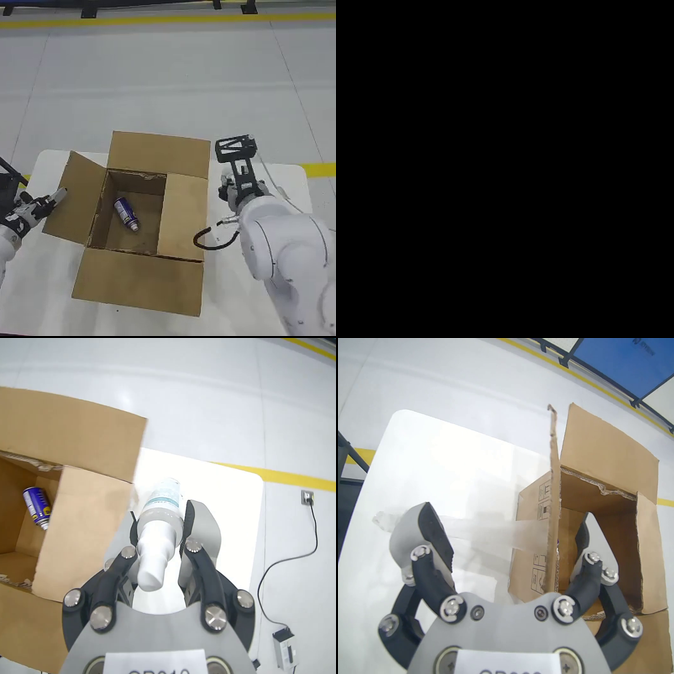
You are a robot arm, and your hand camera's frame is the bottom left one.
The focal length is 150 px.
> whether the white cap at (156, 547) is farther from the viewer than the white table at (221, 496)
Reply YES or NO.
NO.
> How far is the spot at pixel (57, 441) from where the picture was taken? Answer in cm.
I'd estimate 28.2 cm.
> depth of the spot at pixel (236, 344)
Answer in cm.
Looks like 136.3 cm.
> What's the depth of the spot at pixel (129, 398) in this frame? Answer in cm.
Roughly 116.2 cm.
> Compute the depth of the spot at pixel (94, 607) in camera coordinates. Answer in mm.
Approximately 61 mm.
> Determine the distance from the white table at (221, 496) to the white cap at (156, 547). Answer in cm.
Estimated: 42.1 cm.
